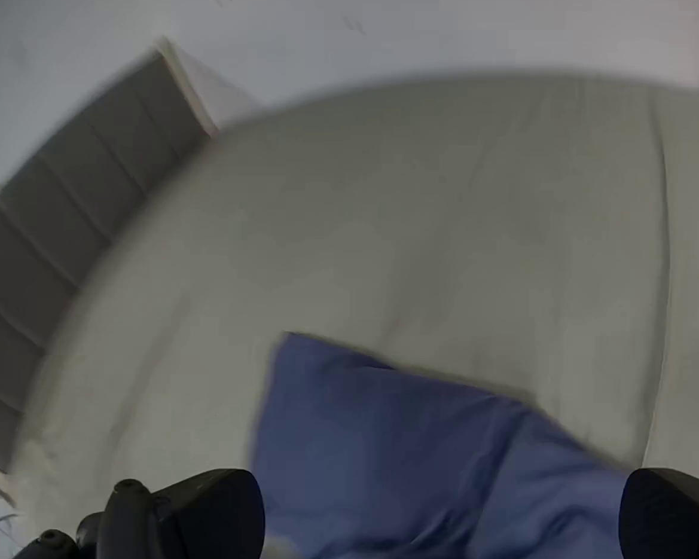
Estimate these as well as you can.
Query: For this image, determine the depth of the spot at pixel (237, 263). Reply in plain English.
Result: 40 centimeters.
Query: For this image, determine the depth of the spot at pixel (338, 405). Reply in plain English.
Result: 23 centimeters.
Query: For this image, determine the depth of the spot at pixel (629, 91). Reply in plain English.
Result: 37 centimeters.
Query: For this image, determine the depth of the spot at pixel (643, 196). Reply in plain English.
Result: 25 centimeters.
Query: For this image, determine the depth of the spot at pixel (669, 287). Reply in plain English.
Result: 19 centimeters.
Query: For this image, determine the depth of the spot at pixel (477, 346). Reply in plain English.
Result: 23 centimeters.
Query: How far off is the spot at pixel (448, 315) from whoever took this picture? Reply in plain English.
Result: Depth: 25 centimeters.
